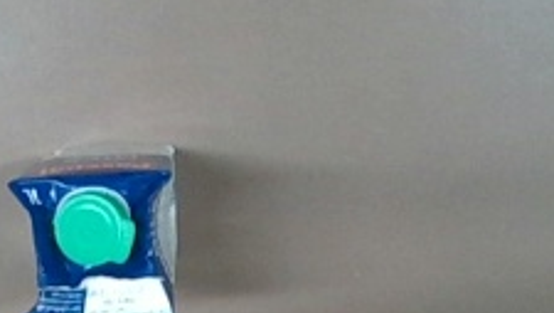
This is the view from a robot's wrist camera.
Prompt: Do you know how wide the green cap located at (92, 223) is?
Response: 3.4 centimeters

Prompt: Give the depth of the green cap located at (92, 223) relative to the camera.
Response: 39.7 centimeters

